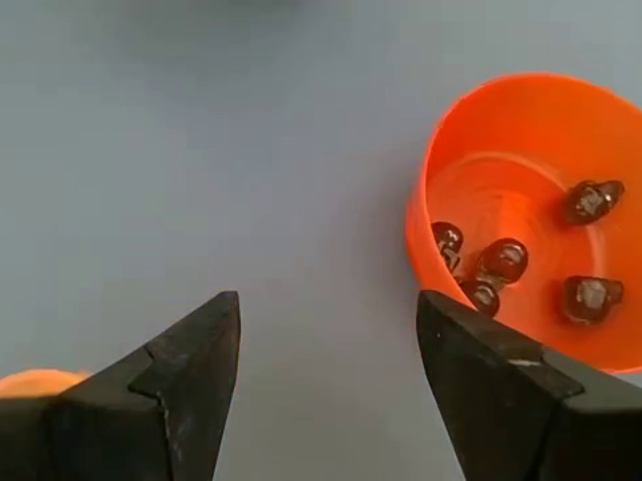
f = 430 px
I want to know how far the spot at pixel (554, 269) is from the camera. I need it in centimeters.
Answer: about 20.4 centimeters
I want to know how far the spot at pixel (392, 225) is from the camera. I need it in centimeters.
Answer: about 20.0 centimeters
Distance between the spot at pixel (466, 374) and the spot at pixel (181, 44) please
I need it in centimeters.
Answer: about 20.1 centimeters
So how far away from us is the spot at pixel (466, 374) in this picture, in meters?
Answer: about 0.088 meters
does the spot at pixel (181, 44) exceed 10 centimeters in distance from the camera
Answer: yes
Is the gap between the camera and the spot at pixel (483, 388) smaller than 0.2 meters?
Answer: yes
